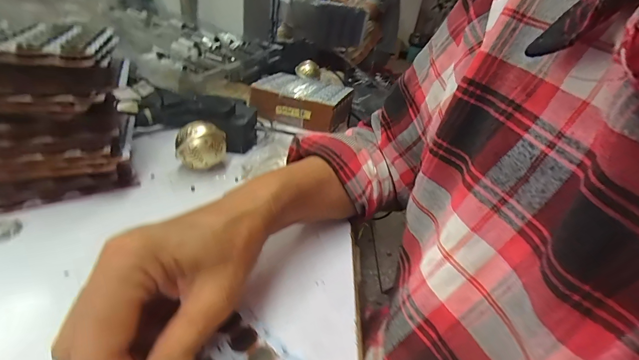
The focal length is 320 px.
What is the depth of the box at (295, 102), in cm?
56.1
